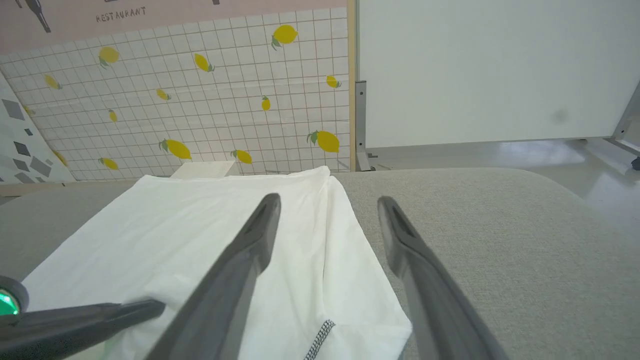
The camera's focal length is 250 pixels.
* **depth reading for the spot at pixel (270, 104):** 0.850 m
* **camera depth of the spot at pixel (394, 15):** 0.816 m
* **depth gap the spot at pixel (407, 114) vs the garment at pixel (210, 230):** 0.701 m
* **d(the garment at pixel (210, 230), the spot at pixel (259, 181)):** 0.128 m
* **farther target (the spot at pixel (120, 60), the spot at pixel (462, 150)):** The spot at pixel (462, 150)
